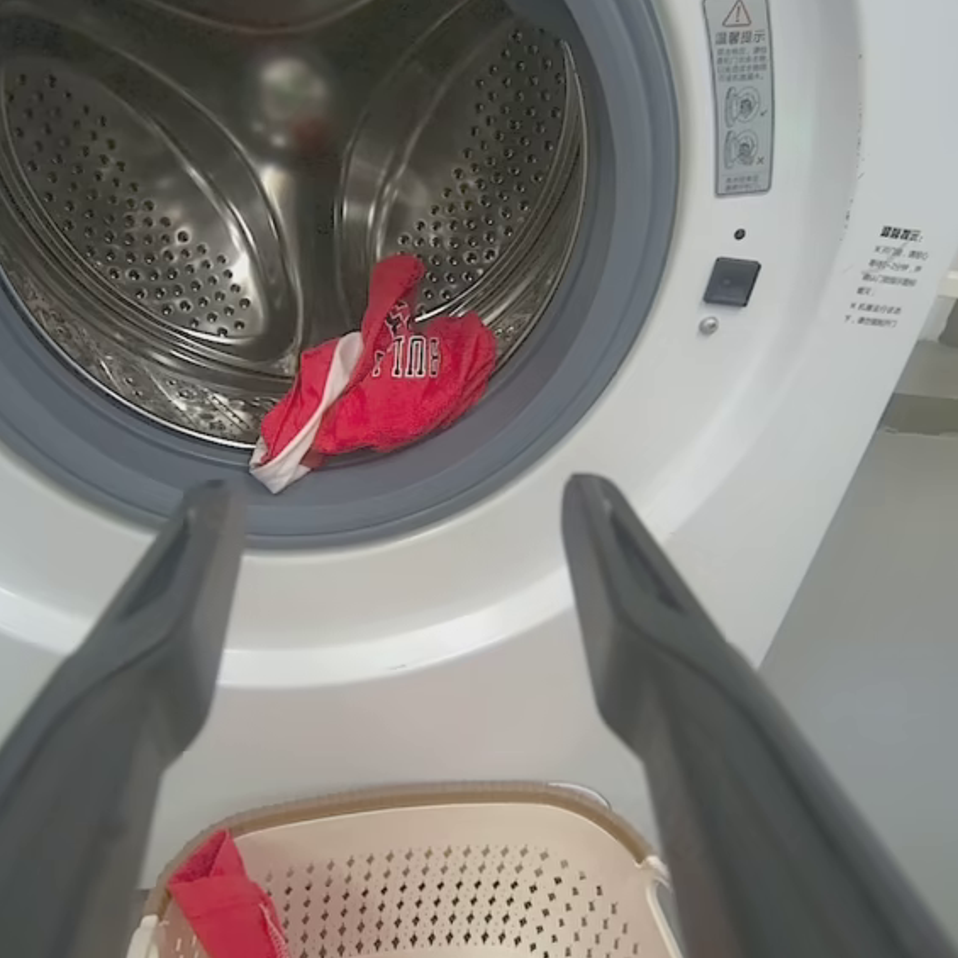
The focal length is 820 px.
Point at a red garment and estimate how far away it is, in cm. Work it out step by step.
Pixel: (389, 382)
Edges: (313, 349), (421, 436)
Apparent size = sqrt((421 - 313)^2 + (436 - 349)^2) = 139 px
Physical size: about 7.7 cm
Depth = focal length * physical size / apparent size = 820 * 7.7 / 139 = 45.4 cm
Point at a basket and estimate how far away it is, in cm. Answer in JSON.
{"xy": [479, 887], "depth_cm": 53.5}
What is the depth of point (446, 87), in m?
0.646
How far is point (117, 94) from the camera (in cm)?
65.0
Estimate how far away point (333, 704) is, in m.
0.463
